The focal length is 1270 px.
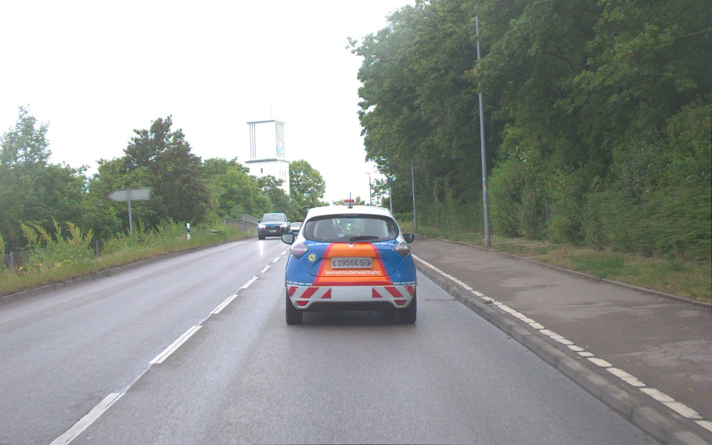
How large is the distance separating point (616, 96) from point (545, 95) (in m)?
8.99

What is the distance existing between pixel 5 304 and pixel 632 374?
13.2 metres

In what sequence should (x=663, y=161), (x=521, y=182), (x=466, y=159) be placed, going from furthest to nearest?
1. (x=466, y=159)
2. (x=521, y=182)
3. (x=663, y=161)

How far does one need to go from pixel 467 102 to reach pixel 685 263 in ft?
90.6

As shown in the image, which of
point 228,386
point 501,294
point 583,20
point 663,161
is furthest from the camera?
point 583,20

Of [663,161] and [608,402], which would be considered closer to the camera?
[608,402]

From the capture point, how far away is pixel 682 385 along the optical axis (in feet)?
32.3

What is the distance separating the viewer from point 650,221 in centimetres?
2623

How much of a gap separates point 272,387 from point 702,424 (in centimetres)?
396

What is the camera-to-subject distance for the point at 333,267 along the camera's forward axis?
15477 mm

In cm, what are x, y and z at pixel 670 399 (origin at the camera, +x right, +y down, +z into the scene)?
(228, 130, 915)

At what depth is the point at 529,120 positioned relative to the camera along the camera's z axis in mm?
40580

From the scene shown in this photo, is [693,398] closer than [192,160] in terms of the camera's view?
Yes

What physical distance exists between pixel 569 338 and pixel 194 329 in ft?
16.5

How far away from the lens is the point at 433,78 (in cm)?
5506

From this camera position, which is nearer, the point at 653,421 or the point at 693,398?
the point at 653,421

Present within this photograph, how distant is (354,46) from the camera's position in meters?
61.2

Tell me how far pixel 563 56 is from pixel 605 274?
546 inches

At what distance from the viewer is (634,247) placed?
27.4m

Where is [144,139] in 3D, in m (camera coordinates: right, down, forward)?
(-10.66, -3.96, 64.86)

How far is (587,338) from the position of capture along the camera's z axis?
43.7ft

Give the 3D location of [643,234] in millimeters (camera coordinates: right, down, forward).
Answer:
(6042, 333, 26467)

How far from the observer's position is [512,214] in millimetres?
43427
